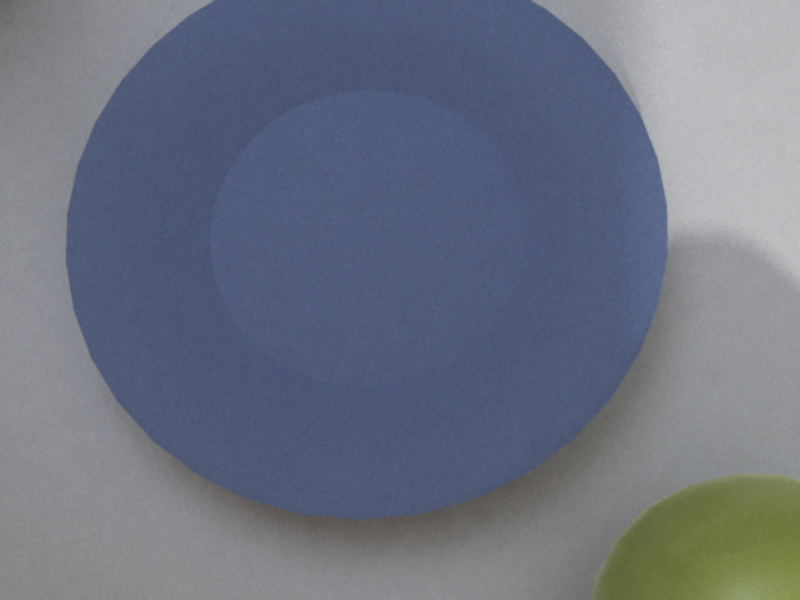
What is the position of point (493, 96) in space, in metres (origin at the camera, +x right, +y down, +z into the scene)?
(0.027, -0.060, 0.250)

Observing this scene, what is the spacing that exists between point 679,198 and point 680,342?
0.142 feet

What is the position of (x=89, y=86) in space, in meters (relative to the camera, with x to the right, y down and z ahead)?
(-0.096, -0.066, 0.265)

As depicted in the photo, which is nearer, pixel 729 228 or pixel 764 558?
pixel 764 558

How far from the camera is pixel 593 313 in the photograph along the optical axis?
0.737ft

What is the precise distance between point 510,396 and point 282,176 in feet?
0.303

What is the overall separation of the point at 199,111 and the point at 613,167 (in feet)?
0.392

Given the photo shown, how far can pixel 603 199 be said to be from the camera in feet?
0.769

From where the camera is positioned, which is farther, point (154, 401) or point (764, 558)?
point (154, 401)

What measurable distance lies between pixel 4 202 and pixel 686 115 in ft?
0.675

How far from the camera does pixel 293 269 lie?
241 millimetres

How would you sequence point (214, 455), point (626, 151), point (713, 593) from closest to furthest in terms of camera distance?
point (713, 593), point (214, 455), point (626, 151)

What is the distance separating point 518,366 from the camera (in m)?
0.225

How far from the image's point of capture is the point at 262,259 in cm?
24.2

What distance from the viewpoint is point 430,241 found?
242mm

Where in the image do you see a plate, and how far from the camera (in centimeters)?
(366, 247), 24.2 centimeters

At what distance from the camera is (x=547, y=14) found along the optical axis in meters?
0.246

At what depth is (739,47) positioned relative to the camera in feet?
0.862
